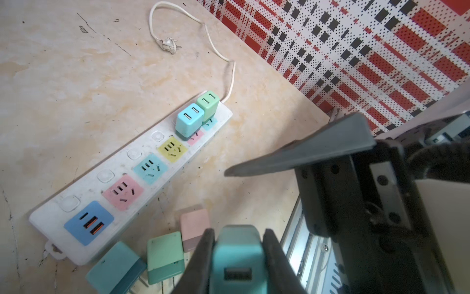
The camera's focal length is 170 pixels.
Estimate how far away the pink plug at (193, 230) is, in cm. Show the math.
Real span ≈ 3.7 cm
Edge pixels: (181, 232), (208, 228)
Span in pixels = √((208 − 181)² + (232 − 228)²) = 27 px
Distance = focal length × real span ÷ span in pixels = 170 × 3.7 ÷ 27 = 23.3 cm
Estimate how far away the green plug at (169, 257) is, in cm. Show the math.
Real span ≈ 4.2 cm
Edge pixels: (147, 259), (183, 256)
Span in pixels = √((183 − 147)² + (259 − 256)²) = 36 px
Distance = focal length × real span ÷ span in pixels = 170 × 4.2 ÷ 36 = 19.8 cm
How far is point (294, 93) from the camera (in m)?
0.53
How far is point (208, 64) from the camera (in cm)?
44.1
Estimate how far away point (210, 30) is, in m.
0.52
